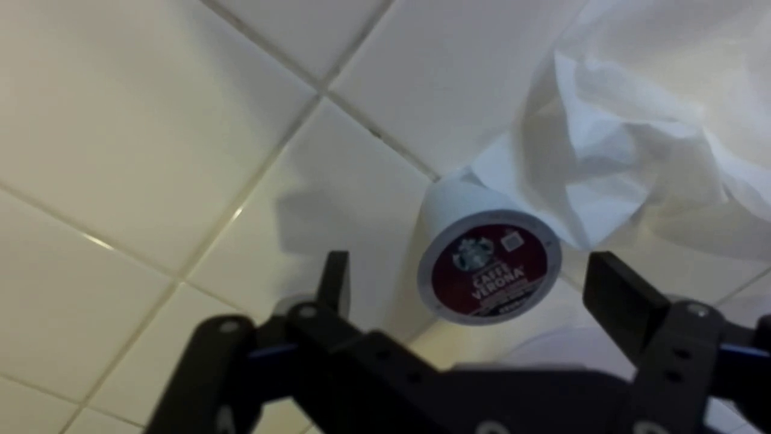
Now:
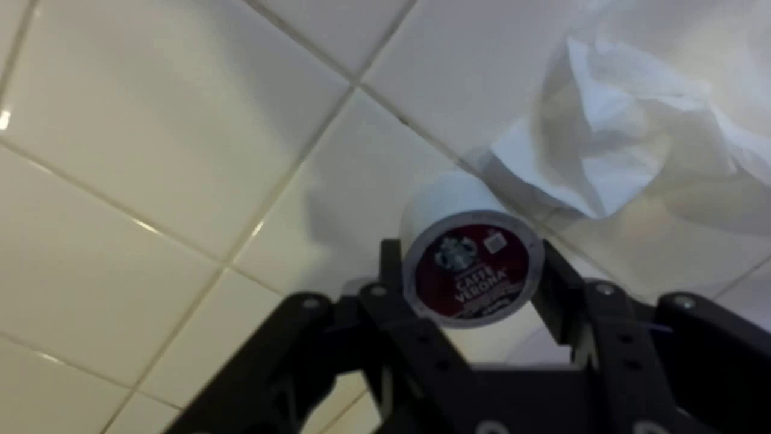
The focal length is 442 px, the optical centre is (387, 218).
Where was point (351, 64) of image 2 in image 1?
[317, 71]
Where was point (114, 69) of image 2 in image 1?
[49, 66]
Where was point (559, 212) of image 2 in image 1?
hidden
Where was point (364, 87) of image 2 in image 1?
[331, 96]
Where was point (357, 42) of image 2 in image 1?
[325, 46]
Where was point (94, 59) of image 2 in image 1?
[26, 54]
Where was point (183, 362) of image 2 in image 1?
[136, 379]
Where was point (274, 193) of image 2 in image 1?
[234, 205]
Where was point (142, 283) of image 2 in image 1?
[89, 296]
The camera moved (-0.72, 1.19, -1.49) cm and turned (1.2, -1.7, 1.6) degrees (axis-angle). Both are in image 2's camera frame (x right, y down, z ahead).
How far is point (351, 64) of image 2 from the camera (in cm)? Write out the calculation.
Same point in image 1: (317, 71)
Lens distortion: small
Without the rotation = (317, 71) rotated by (-1.2, 1.7, -1.6) degrees = (327, 84)
Shift in x = 327 - 351 = -24 px
Pixels from centre = 327 - 387 = -60 px
Depth = (focal length * move right - pixels from centre * move ahead) / shift = (442 * (-0.72) - (-60) * (-1.49)) / (-24) = (-318.24 - 89.4) / (-24) = -407.64 / (-24) = 17.0 cm
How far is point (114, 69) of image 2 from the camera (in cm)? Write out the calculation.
Same point in image 1: (49, 66)
Lens distortion: small
Without the rotation = (49, 66) rotated by (-1.2, 1.7, -1.6) degrees = (68, 88)
Shift in x = 68 - 114 = -46 px
Pixels from centre = 68 - 387 = -319 px
Depth = (focal length * move right - pixels from centre * move ahead) / shift = (442 * (-0.72) - (-319) * (-1.49)) / (-46) = (-318.24 - 475.31) / (-46) = -793.55 / (-46) = 17.3 cm
